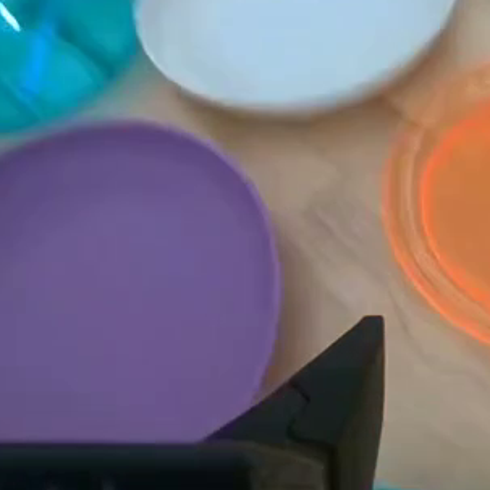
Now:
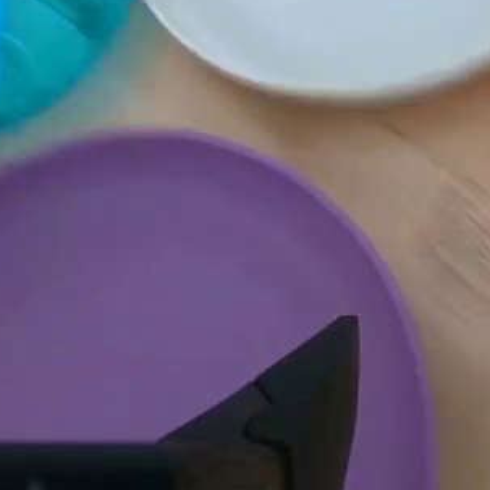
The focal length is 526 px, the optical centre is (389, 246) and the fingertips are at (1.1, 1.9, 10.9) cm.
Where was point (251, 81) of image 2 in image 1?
[205, 98]
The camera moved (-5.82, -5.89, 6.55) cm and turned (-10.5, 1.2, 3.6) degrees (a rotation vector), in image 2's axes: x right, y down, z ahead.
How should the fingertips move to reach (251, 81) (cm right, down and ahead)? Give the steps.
In image 1: (205, 98)
Lens distortion: small
With the camera's turn undone = (205, 98) rotated by (10.5, -1.2, -3.6) degrees = (166, -1)
Parallax in x = 166 - 251 = -85 px
Pixels from centre = 166 - 389 = -223 px
Depth = (focal length * move right - pixels from centre * move ahead) / parallax = (526 * (-5.82) - (-223) * 6.55) / (-85) = (-3061.32 - (-1460.65)) / (-85) = -1600.67 / (-85) = 18.8 cm
Right of the camera = (x - centre x) * depth / focal length = (251 - 389) * 18.8 / 526 = -4.9 cm
Down from the camera = (y - centre y) * depth / focal length = (81 - 246) * 18.8 / 526 = -5.9 cm
From the fingertips = (right, down, depth) - fingertips = (-4.9, -5.9, 18.8) - (1.1, 1.9, 10.9) = (-6.0, -7.8, 7.9) cm
Would closing now pinch that exact spot? no
